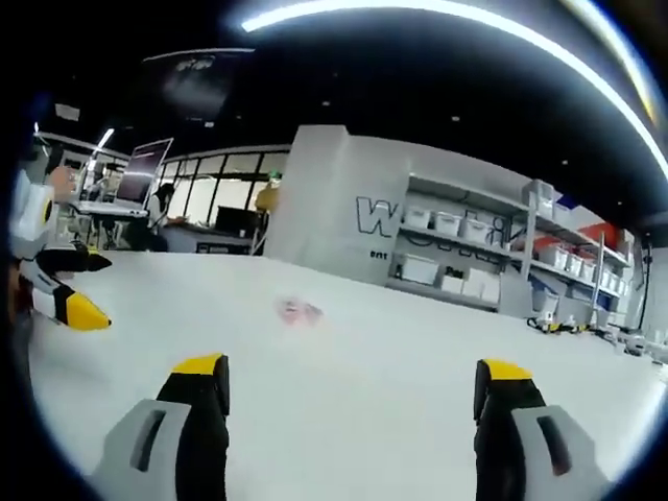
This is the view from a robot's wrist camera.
camera to the spot at pixel (320, 360) distance pls
[inches]
roughly 10.4 inches
Estimate the distance from the camera to the wall seen at (344, 209). [inches]
roughly 112.1 inches
Which is farther away in this picture, the spot at pixel (315, 302) or the spot at pixel (325, 404)?
the spot at pixel (315, 302)
How far off is the spot at pixel (270, 406) from whoever took this picture? [inches]
roughly 6.1 inches
Work out how far the spot at pixel (455, 204) is from the camera's viewpoint. [inches]
roughly 101.9 inches
Need depth of the spot at pixel (375, 294) from the camera. [inches]
roughly 34.1 inches
